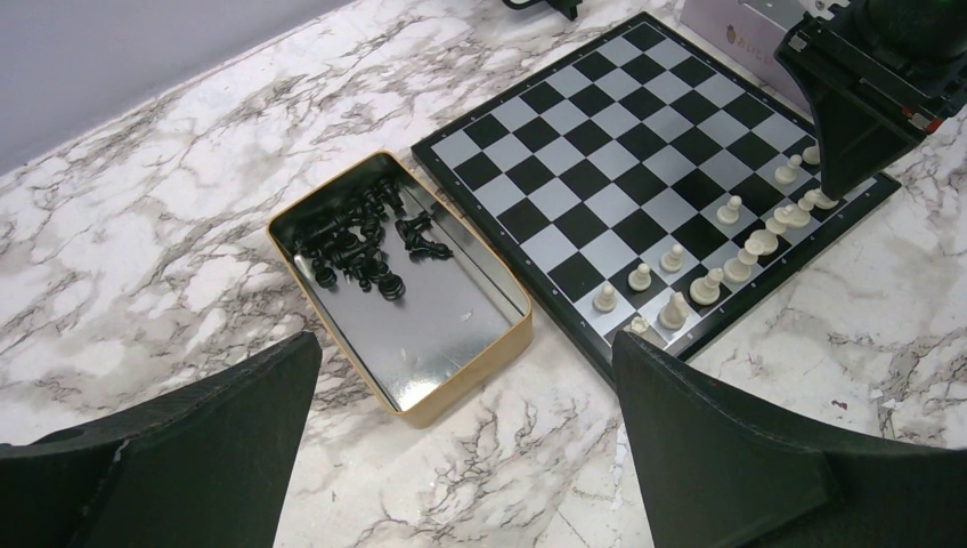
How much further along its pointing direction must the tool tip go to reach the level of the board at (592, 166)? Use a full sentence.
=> To be level with the board at (592, 166), the gripper must still advance 25.5cm.
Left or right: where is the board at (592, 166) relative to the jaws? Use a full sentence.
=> The lateral correction needed for the board at (592, 166) is to the right.
